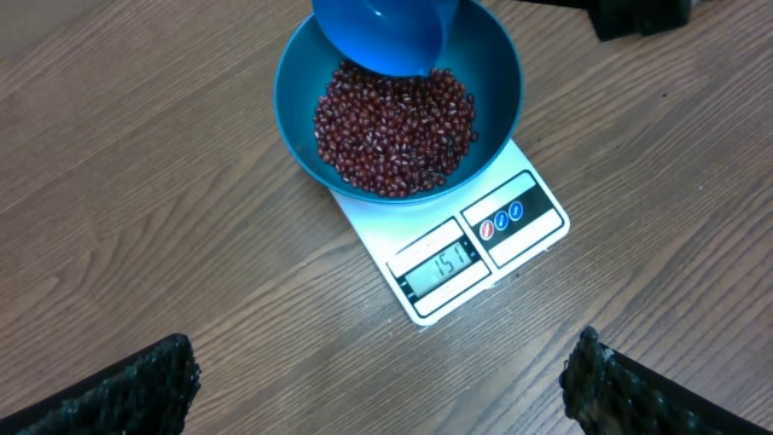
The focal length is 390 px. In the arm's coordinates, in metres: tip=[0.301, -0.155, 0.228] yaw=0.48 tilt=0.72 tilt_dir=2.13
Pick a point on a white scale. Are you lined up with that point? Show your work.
White scale: pixel (447, 243)
Spot straight below the gripper: (407, 334)
Offset right in the picture ≈ 0.033 m
Offset up in the picture ≈ 0.072 m
Picture right, in the arm's axes = (cos(yaw), sin(yaw)) = (cos(0.48), sin(0.48)) = (0.887, 0.462)
Picture up, in the arm's axes = (-sin(yaw), cos(yaw)) = (-0.462, 0.887)
Move = offset right × picture right + offset up × picture up = 0.033 × (0.887, 0.462) + 0.072 × (-0.462, 0.887) = (-0.004, 0.079) m
Goal = tip + move = (0.301, -0.155) + (-0.004, 0.079) = (0.297, -0.076) m
Distance to move = √((-0.004)² + 0.079²) = 0.079 m
Lined up (within 0.02 m)? 0.079 ≥ 0.02, so no
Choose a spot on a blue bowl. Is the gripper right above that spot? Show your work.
Blue bowl: pixel (481, 59)
Spot straight below the gripper: (407, 334)
Offset right in the picture ≈ 0.060 m
Offset up in the picture ≈ 0.203 m
Picture right, in the arm's axes = (cos(yaw), sin(yaw)) = (cos(0.48), sin(0.48)) = (0.887, 0.462)
Picture up, in the arm's axes = (-sin(yaw), cos(yaw)) = (-0.462, 0.887)
Move = offset right × picture right + offset up × picture up = 0.060 × (0.887, 0.462) + 0.203 × (-0.462, 0.887) = (-0.041, 0.208) m
Goal = tip + move = (0.301, -0.155) + (-0.041, 0.208) = (0.260, 0.053) m
Distance to move = √((-0.041)² + 0.208²) = 0.212 m
Lined up (within 0.02 m)? 0.212 ≥ 0.02, so no
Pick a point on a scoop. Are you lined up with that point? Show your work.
Scoop: pixel (390, 34)
Spot straight below the gripper: (407, 334)
Offset right in the picture ≈ -0.009 m
Offset up in the picture ≈ 0.214 m
Picture right, in the arm's axes = (cos(yaw), sin(yaw)) = (cos(0.48), sin(0.48)) = (0.887, 0.462)
Picture up, in the arm's axes = (-sin(yaw), cos(yaw)) = (-0.462, 0.887)
Move = offset right × picture right + offset up × picture up = -0.009 × (0.887, 0.462) + 0.214 × (-0.462, 0.887) = (-0.107, 0.186) m
Goal = tip + move = (0.301, -0.155) + (-0.107, 0.186) = (0.194, 0.031) m
Distance to move = √((-0.107)² + 0.186²) = 0.215 m
Lined up (within 0.02 m)? 0.215 ≥ 0.02, so no
